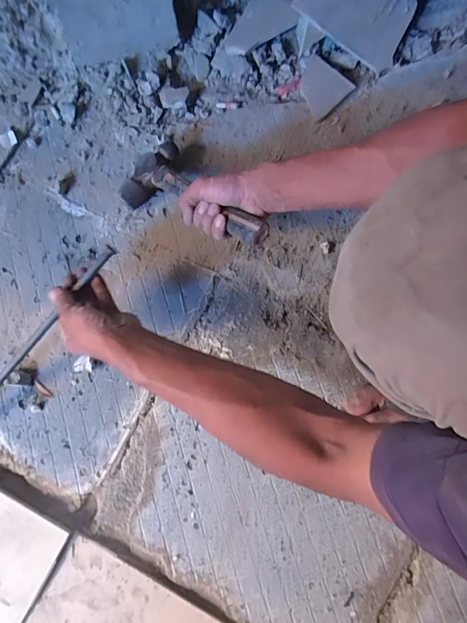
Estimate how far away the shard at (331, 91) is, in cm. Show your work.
Opposite edges: (306, 60), (345, 98)
Real size across the line of sight ~ 8.9 cm
Apparent size = sqrt((345 - 306)**2 + (98 - 60)**2) = 54 px
Focal length ~ 400 px
Depth = focal length * real size / apparent size = 400 * 8.9 / 54 = 65.9 cm
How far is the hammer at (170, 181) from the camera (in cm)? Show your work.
Opposite edges: (146, 153), (258, 246)
Real size across the line of sight ~ 20.0 cm
Apparent size = sqrt((258 - 146)**2 + (246 - 153)**2) = 146 px
Depth = focal length * real size / apparent size = 400 * 20.0 / 146 = 54.8 cm
